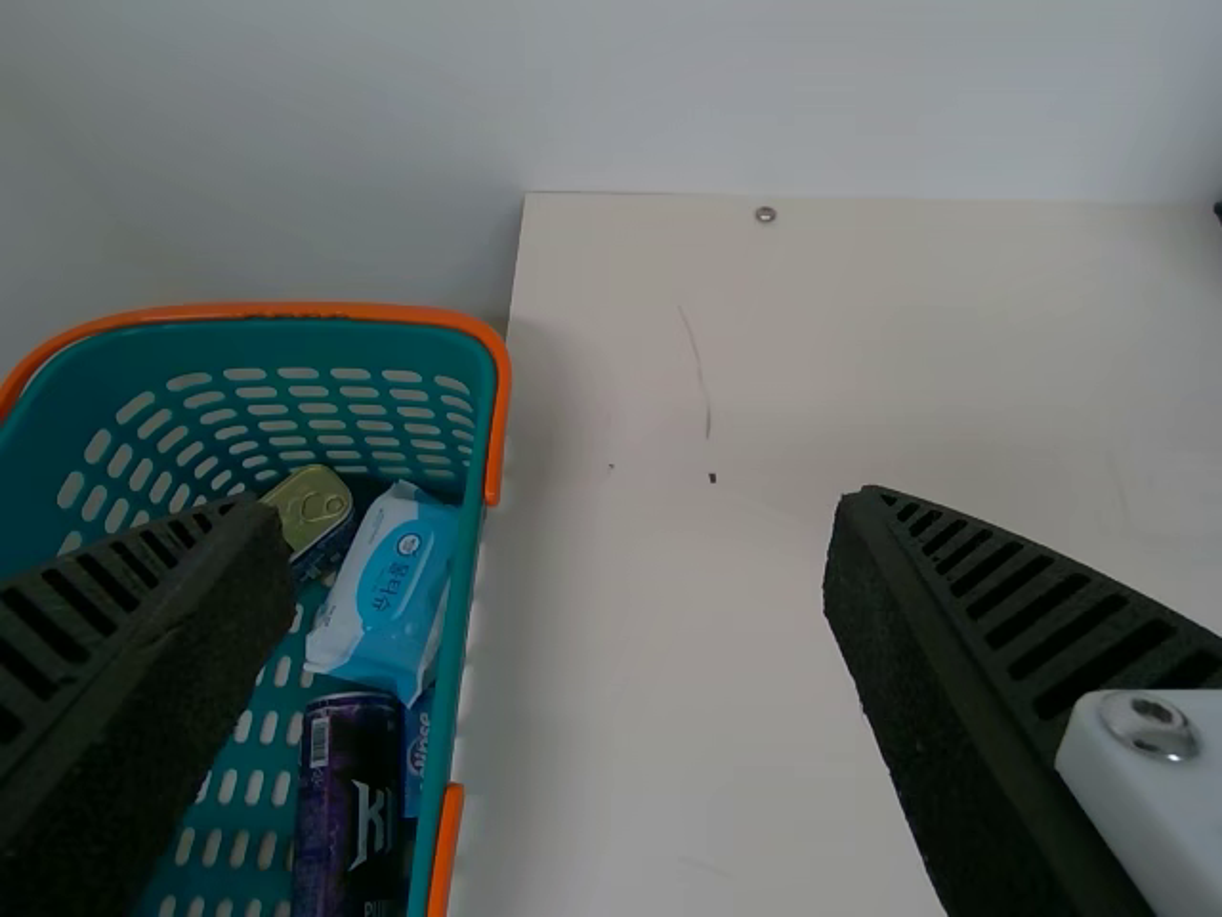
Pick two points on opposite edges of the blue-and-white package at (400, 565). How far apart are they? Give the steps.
Physical size ≈ 13.7 cm
Endpoints: (359, 681), (427, 493)
Size in the image = √((427 - 359)² + (681 - 493)²) = 200 px
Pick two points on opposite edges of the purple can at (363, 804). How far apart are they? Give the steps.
Physical size ≈ 5.7 cm
Endpoints: (298, 804), (400, 804)
Size in the image = 400 - 298 = 102 px
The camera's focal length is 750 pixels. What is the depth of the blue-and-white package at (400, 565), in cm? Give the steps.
Distance from the camera = focal length · physical size / size in the image = 750 · 13.7 / 200 = 51.4 cm
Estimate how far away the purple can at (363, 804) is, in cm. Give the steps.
Distance from the camera = focal length · physical size / size in the image = 750 · 5.7 / 102 = 41.9 cm
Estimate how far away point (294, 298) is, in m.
0.642
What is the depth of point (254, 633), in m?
0.103
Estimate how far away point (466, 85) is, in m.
0.464
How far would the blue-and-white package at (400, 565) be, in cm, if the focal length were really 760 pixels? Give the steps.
Distance from the camera = focal length · physical size / size in the image = 760 · 13.7 / 200 = 52.1 cm
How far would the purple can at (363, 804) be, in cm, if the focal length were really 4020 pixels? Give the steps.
Distance from the camera = focal length · physical size / size in the image = 4020 · 5.7 / 102 = 224.6 cm
